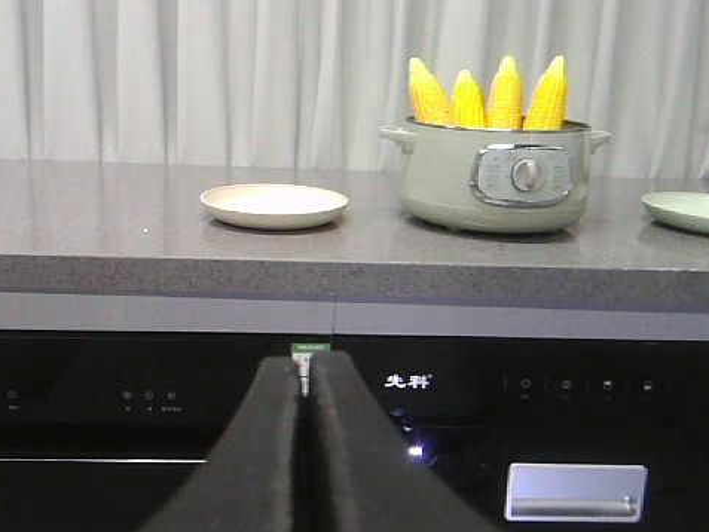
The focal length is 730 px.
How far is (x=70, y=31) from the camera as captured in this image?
128.1 centimetres

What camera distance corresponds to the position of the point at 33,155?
1353mm

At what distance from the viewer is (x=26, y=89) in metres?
1.315

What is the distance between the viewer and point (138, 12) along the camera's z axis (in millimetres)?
1278

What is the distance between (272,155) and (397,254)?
0.616 metres

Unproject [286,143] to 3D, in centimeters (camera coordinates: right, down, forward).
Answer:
(-12.9, -23.2, 137.7)

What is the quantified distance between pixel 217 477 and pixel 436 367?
0.779m

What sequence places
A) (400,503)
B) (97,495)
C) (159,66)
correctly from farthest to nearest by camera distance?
1. (159,66)
2. (97,495)
3. (400,503)

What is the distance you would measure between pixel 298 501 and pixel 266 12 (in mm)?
1293

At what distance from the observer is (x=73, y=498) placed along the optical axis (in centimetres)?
83.0

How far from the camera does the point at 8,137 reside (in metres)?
1.332

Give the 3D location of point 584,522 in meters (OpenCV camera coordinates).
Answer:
(0.270, 0.301, 0.922)

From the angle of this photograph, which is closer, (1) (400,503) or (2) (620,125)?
(1) (400,503)

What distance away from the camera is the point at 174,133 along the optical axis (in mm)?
1368

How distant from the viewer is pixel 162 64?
132.6 cm

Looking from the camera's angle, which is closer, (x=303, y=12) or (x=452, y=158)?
(x=452, y=158)

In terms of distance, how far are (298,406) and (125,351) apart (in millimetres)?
749

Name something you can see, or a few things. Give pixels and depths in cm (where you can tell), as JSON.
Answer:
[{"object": "grey-green pot", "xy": [495, 174], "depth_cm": 87.2}, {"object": "white plate", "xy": [274, 204]}]
